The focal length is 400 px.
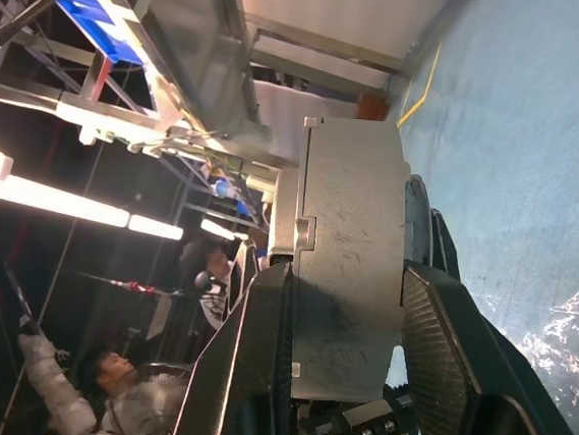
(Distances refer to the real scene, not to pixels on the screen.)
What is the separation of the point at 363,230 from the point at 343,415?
72 mm

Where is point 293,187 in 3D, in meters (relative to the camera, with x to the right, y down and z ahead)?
(0.001, -0.008, 0.110)

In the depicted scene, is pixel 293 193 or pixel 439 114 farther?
pixel 439 114

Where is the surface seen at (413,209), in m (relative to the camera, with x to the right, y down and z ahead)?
(0.033, -0.002, 0.107)

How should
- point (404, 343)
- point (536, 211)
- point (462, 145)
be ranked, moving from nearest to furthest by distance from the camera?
point (404, 343), point (536, 211), point (462, 145)

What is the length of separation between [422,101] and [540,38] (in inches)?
14.51

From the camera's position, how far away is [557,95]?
27.5 centimetres

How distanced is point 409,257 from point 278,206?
0.120ft

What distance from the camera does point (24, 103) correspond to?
83.6 cm

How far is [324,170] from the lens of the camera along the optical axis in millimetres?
100

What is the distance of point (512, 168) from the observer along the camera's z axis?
0.999 ft

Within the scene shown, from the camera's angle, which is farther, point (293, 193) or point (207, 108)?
point (207, 108)

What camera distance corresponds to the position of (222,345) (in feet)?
0.23

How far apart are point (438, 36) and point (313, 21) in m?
0.28

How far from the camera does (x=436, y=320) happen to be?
0.07m

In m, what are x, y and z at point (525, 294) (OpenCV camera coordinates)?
(0.145, 0.048, 0.242)

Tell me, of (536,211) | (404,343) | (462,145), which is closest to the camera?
(404,343)

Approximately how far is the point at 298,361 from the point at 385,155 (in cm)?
5.5

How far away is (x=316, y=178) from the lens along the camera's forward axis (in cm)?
10.0

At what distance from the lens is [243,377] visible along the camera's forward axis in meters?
0.06

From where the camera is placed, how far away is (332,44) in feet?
2.91

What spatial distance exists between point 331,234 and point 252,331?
34 mm

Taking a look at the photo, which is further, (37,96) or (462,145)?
(37,96)
